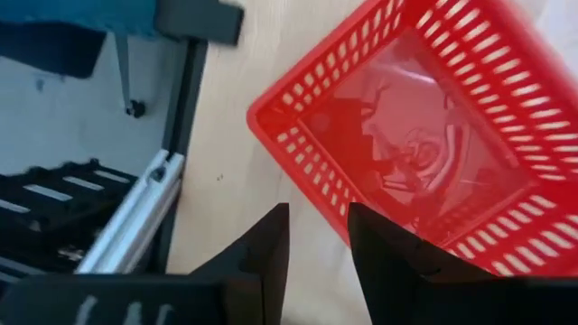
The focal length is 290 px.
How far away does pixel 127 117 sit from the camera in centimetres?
71.1

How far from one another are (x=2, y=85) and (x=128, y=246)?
0.914 metres

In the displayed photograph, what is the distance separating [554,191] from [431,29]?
119 millimetres

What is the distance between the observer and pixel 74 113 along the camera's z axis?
743mm

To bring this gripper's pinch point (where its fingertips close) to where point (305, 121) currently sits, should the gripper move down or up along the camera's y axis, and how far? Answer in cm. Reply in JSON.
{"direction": "up", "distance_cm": 4.8}

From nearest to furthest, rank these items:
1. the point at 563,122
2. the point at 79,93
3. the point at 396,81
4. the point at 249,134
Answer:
1. the point at 563,122
2. the point at 396,81
3. the point at 249,134
4. the point at 79,93

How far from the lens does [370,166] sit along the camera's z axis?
19.2 cm

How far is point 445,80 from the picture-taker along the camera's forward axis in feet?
0.584

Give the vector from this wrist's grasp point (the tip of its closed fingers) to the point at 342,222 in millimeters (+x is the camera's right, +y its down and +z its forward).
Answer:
(15, 10, 37)

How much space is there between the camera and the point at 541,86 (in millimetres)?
132

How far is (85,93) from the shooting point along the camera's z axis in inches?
28.58

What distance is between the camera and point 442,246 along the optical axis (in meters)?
0.190

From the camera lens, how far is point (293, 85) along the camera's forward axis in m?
0.148

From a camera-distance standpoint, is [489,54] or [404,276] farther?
[489,54]

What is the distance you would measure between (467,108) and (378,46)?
0.066 meters

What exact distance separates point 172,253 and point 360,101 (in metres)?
0.180

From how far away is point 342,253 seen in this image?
0.206m

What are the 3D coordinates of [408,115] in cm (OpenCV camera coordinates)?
(7.5, -3.2, 18.6)

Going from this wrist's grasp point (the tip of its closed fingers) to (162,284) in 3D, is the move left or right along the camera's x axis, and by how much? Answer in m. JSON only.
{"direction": "left", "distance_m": 0.026}

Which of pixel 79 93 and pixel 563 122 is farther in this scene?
pixel 79 93

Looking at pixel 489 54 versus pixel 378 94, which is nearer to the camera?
pixel 489 54

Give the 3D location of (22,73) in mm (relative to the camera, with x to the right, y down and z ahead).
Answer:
(-689, -235, 746)

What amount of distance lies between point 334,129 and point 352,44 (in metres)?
0.056

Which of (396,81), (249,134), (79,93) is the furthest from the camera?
(79,93)

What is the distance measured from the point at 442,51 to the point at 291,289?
0.186 metres

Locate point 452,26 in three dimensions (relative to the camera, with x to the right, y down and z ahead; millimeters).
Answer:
(84, -72, 152)

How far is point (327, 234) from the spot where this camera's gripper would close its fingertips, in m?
0.102
